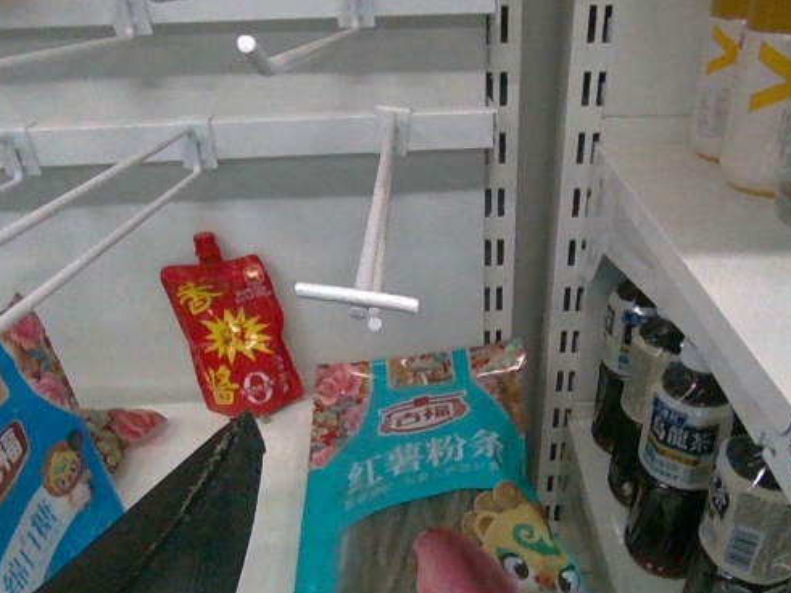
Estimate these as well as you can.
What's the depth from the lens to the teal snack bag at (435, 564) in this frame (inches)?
It's 16.1 in away.
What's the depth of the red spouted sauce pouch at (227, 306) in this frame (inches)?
It's 22.6 in away.
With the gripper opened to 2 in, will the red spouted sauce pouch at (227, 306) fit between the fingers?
no
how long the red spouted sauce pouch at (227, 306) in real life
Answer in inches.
7.0 in, roughly.
